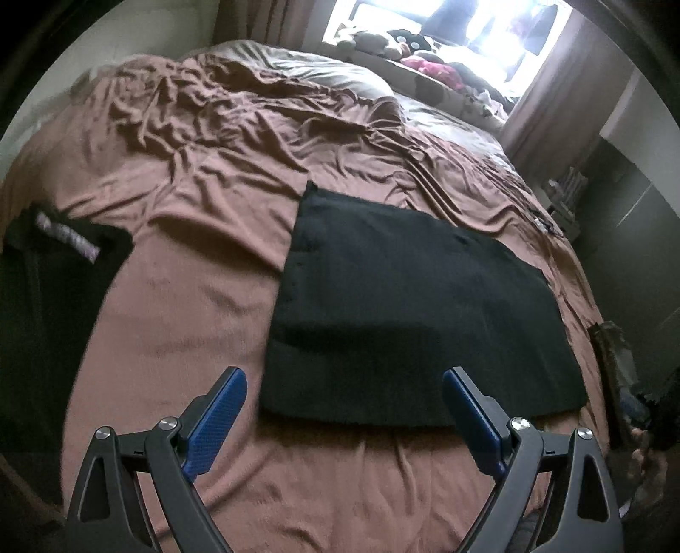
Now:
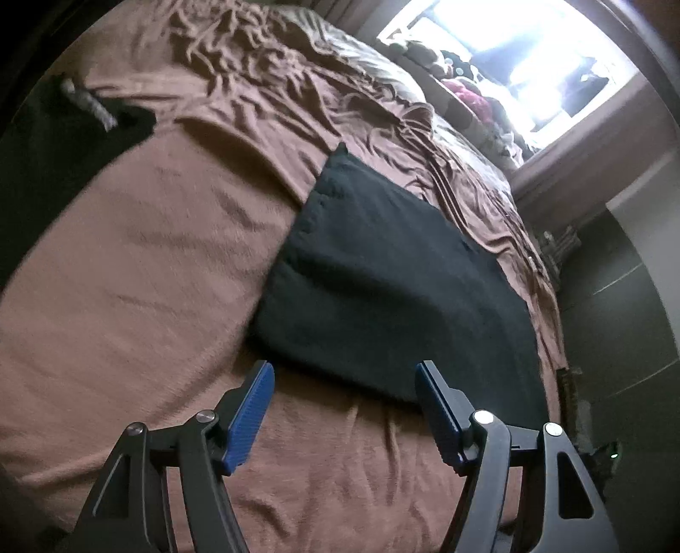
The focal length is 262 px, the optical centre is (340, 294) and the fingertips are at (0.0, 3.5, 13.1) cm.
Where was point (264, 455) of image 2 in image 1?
[293, 494]
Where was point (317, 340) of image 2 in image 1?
[317, 398]
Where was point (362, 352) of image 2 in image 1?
[358, 397]
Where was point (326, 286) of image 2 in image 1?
[315, 350]
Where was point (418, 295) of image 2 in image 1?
[411, 323]
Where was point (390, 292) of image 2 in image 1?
[380, 331]
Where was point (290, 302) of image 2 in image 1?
[287, 373]
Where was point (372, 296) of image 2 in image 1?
[361, 342]
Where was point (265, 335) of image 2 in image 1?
[272, 406]
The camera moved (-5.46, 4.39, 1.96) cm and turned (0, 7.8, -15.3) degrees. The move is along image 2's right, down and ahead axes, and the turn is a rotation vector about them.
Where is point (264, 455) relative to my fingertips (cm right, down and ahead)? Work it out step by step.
In image 1: (293, 494)
Lens distortion: too large to triangulate
Depth ≈ 13.6 cm
Right of the camera ≈ -4.8 cm
Down from the camera ≈ 10.1 cm
Offset = (right, down, depth) - fingertips = (-4.8, 10.1, 13.6) - (0.0, 3.5, 13.1) = (-4.8, 6.6, 0.5) cm
Between the fingers? no
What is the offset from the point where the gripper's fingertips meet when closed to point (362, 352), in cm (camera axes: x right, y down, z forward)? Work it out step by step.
In image 1: (358, 397)
Lens distortion: small
With the camera's turn undone = (358, 397) rotated by (0, -7.8, 15.3) degrees = (295, 394)
Disparity in x = 295 - 362 = -67 px
Pixels from centre = 295 - 340 = -45 px
Depth = (focal length × move right - pixels from centre × move ahead) / disparity = (262 × (-5.46) - (-45) × 1.96) / (-67) = (-1430.52 - (-88.2)) / (-67) = -1342.32 / (-67) = 20.0 cm
Right of the camera = (x - centre x) × depth / focal length = (362 - 340) × 20.0 / 262 = 1.7 cm
Down from the camera = (y - centre y) × depth / focal length = (352 - 294) × 20.0 / 262 = 4.4 cm
Offset = (right, down, depth) - fingertips = (1.7, 4.4, 20.0) - (0.0, 3.5, 13.1) = (1.7, 0.9, 6.9) cm
Between the fingers? no
